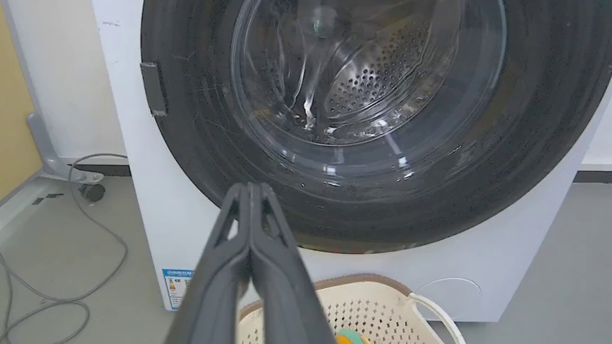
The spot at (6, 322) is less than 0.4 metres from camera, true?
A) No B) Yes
A
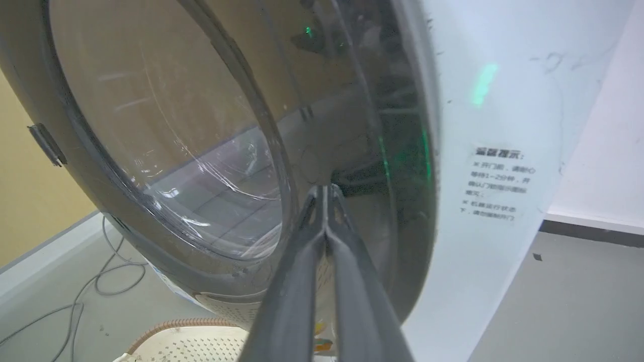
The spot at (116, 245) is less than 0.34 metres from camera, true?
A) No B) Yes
A
